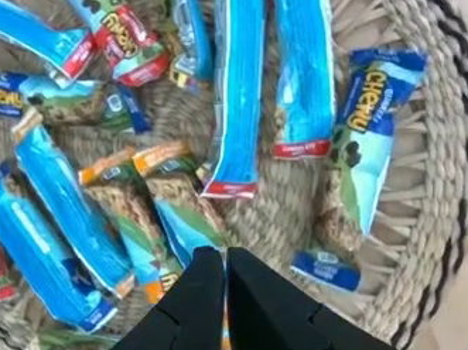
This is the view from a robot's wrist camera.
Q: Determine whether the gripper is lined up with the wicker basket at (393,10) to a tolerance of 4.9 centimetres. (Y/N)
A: N.
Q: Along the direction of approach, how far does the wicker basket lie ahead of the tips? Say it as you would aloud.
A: Eighteen centimetres.
